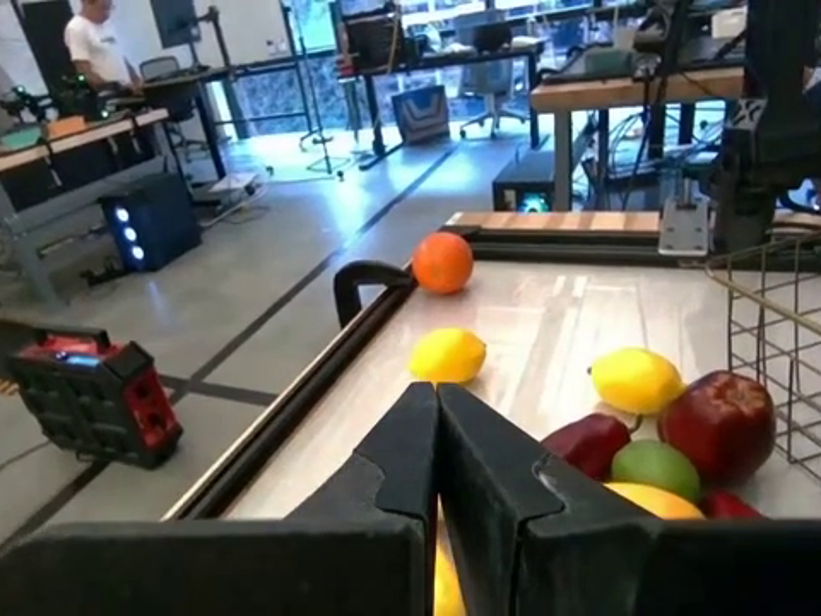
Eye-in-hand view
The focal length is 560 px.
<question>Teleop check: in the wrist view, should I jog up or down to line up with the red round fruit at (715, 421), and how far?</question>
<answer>4.9 inches down.</answer>
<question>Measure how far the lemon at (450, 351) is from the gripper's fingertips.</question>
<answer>About 15.4 inches.</answer>
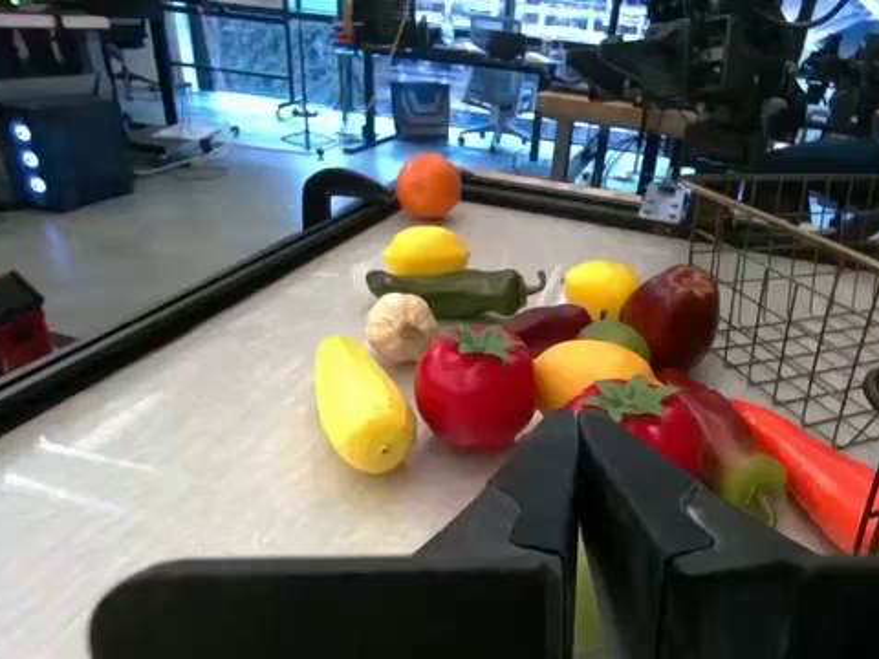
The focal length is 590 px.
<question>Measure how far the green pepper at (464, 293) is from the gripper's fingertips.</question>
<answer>About 13.8 inches.</answer>
